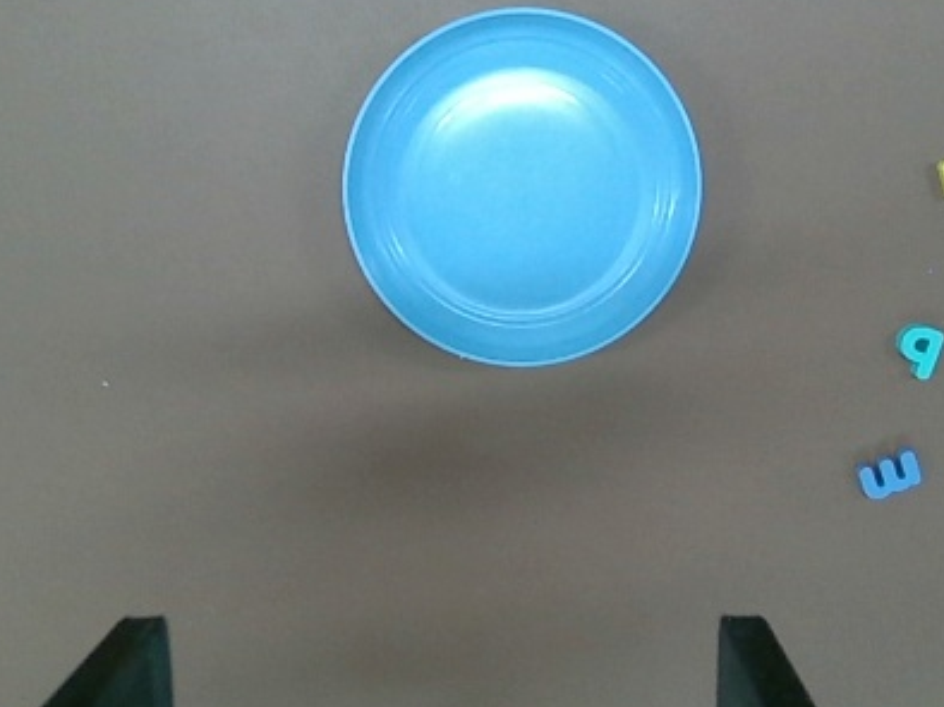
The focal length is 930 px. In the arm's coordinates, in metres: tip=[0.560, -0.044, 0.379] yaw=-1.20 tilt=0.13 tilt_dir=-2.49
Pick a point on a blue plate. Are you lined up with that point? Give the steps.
Blue plate: pixel (523, 161)
Spot straight below the gripper: (464, 257)
Gap right in the image ≈ 0.036 m
Gap up in the image ≈ 0.054 m
Image right, in the arm's axes = (cos(yaw), sin(yaw)) = (cos(-1.20), sin(-1.20)) = (0.362, -0.932)
Image up, in the arm's axes = (-sin(yaw), cos(yaw)) = (0.932, 0.362)
Move = gap right × image right + gap up × image up = 0.036 × (0.362, -0.932) + 0.054 × (0.932, 0.362) = (0.063, -0.014) m
Goal = tip + move = (0.560, -0.044) + (0.063, -0.014) = (0.623, -0.058) m
Length of the move = √(0.063² + (-0.014)²) = 0.065 m
Lined up (within 0.02 m)? 0.065 ≥ 0.02, so no
